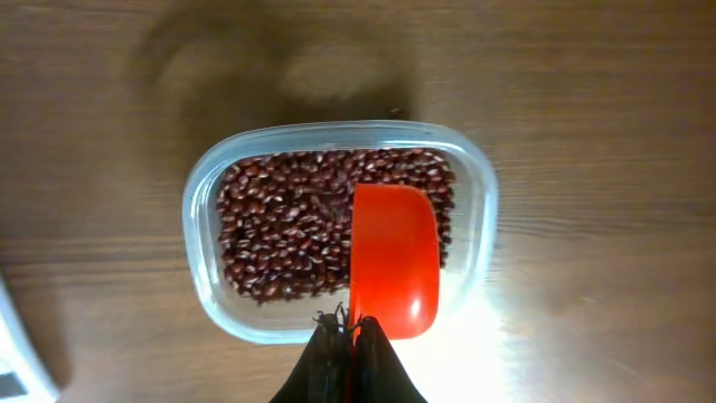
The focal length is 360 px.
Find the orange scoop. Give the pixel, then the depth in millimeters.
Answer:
(394, 263), 113 millimeters

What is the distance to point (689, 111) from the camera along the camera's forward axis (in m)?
0.28

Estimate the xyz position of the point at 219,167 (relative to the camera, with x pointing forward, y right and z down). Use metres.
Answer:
(0.165, -0.061, -0.015)

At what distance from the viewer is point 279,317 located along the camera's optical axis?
0.21m

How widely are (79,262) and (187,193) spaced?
14.3cm

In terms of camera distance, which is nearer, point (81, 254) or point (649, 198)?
point (81, 254)

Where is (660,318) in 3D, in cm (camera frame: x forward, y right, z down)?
(35.4, 30.1, 11.6)

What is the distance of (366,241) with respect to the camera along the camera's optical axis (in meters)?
0.12

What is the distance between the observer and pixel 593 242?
12.15 inches

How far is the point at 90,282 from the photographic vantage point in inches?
9.88

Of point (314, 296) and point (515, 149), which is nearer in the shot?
point (314, 296)

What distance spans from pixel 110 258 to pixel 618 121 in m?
0.38

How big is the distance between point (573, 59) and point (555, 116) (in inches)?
1.56

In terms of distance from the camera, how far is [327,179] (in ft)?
0.67

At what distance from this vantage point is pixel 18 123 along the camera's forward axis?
0.21 m

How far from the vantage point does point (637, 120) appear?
0.902 feet

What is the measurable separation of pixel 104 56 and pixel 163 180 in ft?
0.26
